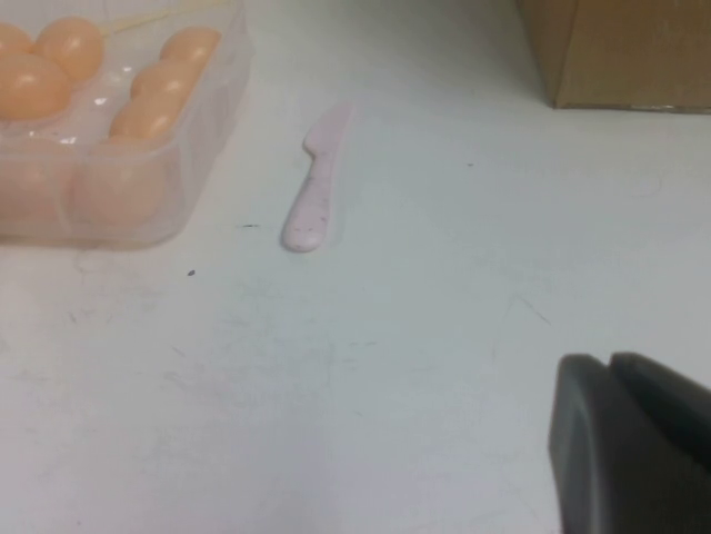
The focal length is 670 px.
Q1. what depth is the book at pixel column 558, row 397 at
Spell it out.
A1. no book visible

